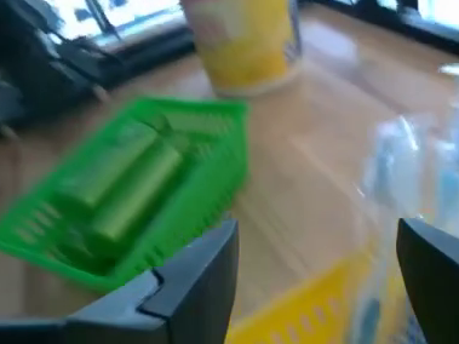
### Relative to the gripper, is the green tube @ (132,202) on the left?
yes

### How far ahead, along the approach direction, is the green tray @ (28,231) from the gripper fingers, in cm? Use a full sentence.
The axial distance from the jaws to the green tray is 11.6 cm.

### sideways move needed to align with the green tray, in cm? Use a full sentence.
Seen from the wrist camera, the green tray is offset from the fingertips by 17.1 cm to the left.

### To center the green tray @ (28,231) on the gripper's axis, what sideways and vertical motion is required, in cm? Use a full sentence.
Aligning the claw with the green tray @ (28,231) in the gripper frame takes 17.1 cm to the left and 6.7 cm down.

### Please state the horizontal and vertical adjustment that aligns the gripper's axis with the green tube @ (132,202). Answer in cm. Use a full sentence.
To center the green tube @ (132,202) on the tool axis, the gripper moves 10.6 cm to the left and 5.0 cm down.

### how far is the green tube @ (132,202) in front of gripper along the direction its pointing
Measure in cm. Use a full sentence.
Projected onto the approach axis, the distance from the fingertips to the green tube @ (132,202) comes to 12.1 cm.

